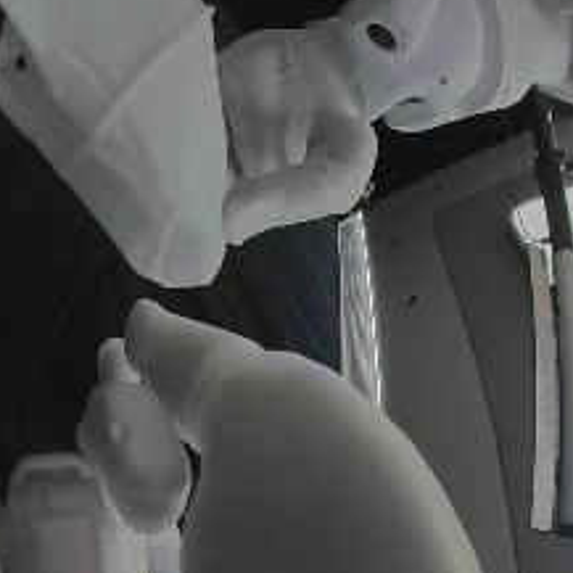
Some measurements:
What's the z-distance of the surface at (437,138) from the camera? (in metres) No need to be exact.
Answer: About 2.8 m.
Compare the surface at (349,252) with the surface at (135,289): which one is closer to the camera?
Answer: The surface at (135,289).
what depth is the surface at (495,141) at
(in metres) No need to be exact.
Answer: About 2.7 m.
